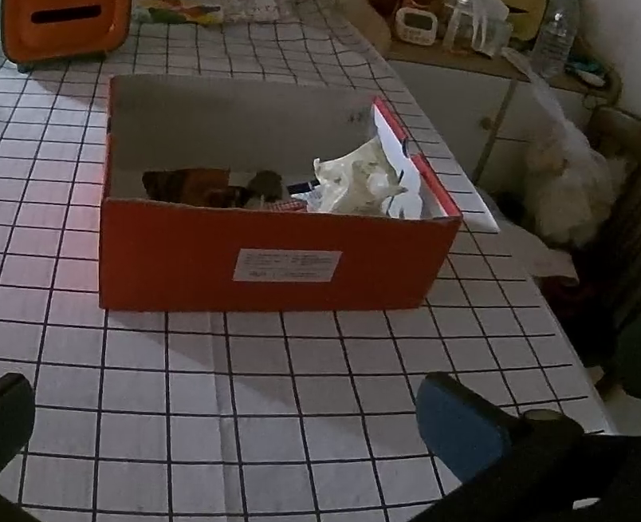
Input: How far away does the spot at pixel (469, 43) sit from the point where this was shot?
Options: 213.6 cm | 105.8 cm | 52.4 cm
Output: 105.8 cm
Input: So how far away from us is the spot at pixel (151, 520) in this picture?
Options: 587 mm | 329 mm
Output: 329 mm
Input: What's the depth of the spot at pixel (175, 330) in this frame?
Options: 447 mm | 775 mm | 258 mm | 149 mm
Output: 447 mm
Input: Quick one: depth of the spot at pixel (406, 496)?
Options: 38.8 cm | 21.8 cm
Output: 38.8 cm
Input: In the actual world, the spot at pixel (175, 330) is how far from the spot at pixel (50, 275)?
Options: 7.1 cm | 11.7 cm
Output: 11.7 cm
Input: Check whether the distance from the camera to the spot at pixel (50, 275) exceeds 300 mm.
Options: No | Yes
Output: Yes
